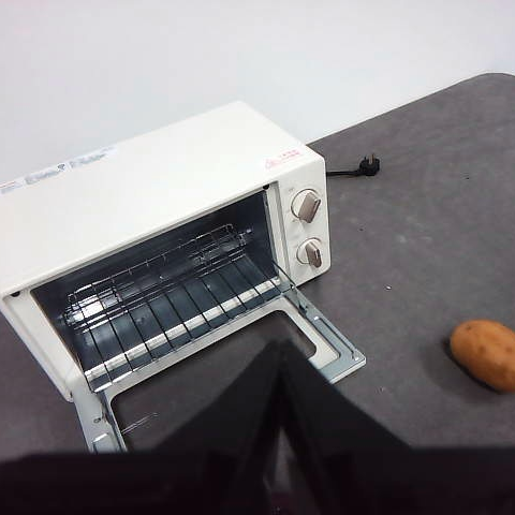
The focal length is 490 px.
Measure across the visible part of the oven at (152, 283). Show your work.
Actual size: about 36.1 cm
Edge pixels: (13, 328), (329, 228)
Apparent size = sqrt((329 - 13)^2 + (328 - 228)^2) = 331 px
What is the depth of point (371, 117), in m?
1.027
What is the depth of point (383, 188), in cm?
83.2
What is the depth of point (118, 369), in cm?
56.1
